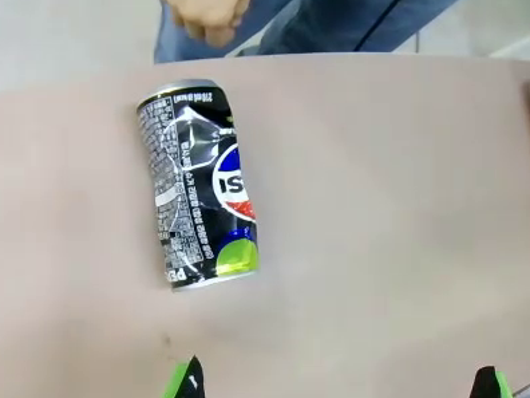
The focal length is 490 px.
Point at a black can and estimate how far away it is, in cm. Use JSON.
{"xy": [204, 209], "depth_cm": 27.2}
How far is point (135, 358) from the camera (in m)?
0.30
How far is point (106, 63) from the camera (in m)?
0.94
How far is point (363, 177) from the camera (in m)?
0.39
